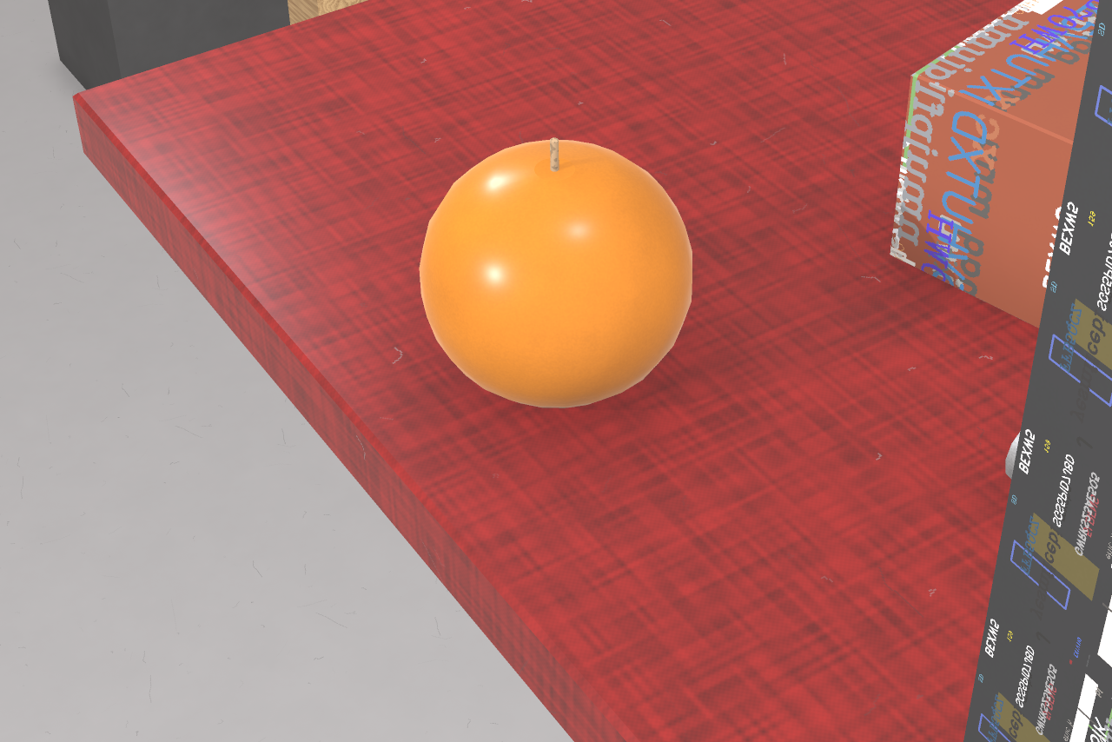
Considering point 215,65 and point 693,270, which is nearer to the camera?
point 693,270

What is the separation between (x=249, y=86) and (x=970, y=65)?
11.21 inches

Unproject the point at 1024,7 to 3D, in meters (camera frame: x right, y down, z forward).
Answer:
(0.156, -0.121, 0.658)

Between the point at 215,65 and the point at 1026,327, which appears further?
the point at 215,65

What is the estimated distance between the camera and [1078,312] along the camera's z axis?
36.5 cm

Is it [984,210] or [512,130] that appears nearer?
[984,210]

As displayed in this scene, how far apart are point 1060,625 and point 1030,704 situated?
0.092 feet

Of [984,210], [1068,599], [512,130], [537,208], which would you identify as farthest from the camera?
[512,130]

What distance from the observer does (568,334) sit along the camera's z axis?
0.568m

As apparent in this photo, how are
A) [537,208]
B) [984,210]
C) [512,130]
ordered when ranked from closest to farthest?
[537,208], [984,210], [512,130]

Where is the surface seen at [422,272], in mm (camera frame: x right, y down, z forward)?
(-40, -30, 595)

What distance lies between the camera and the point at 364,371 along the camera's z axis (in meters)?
0.631

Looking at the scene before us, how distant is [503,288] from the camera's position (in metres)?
0.567

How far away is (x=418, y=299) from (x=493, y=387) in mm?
77

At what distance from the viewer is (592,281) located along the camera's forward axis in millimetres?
565

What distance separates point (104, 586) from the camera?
6.078 ft

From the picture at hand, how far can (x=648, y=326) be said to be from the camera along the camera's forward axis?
578 mm

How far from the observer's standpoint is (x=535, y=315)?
566 mm

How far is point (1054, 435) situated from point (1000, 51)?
0.922 feet

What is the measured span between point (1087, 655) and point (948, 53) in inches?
11.23

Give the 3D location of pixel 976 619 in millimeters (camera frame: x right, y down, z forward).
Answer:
(116, 69, 545)

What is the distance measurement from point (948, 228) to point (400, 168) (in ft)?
0.658

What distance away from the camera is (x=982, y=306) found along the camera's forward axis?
0.652 meters
